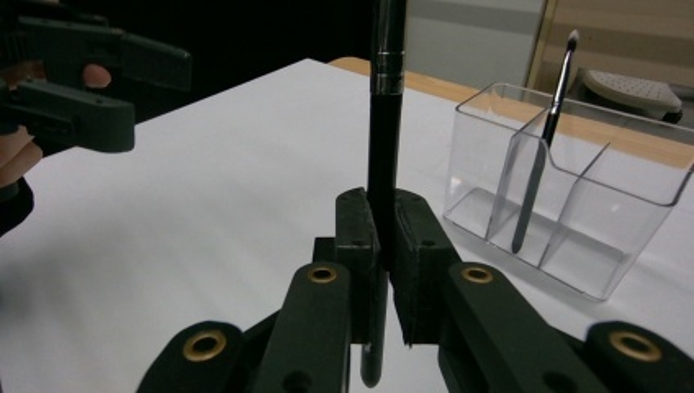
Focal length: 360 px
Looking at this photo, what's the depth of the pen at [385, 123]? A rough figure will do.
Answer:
8 centimetres
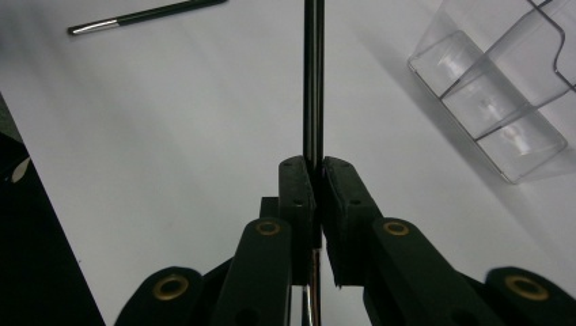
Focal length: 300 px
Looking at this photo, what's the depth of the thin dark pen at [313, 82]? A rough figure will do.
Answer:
9 centimetres
